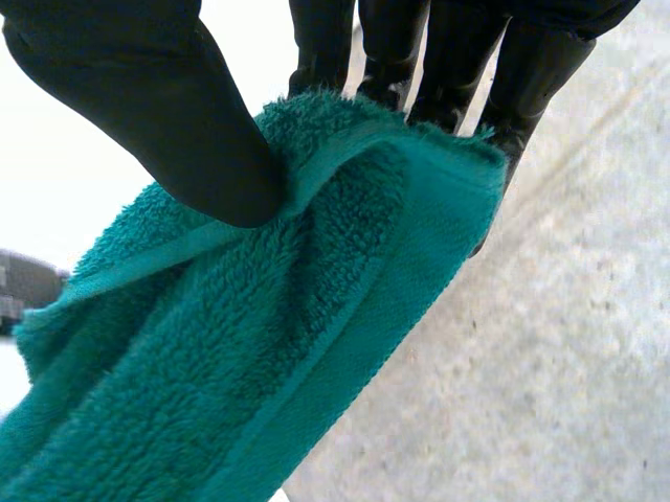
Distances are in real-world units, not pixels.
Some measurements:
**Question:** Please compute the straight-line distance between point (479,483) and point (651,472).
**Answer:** 20.8 cm

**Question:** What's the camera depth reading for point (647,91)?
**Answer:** 64.7 cm

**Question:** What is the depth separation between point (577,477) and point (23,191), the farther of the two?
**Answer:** 20.5 cm

